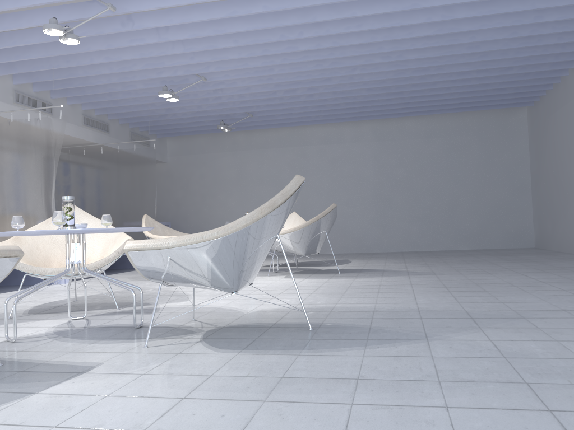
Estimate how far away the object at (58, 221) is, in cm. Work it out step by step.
Edges: (58, 210), (58, 229)
Physical size ≈ 9.1 cm
Size in pixels = 229 − 210 = 19 px
Focal length ≈ 500 px
Depth = focal length × physical size / size in pixels = 500 × 9.1 / 19 = 239.5 cm
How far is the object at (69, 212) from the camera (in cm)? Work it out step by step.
Edges: (68, 195), (68, 228)
Physical size ≈ 17.9 cm
Size in pixels = 228 − 195 = 33 px
Depth = focal length × physical size / size in pixels = 500 × 17.9 / 33 = 271.2 cm
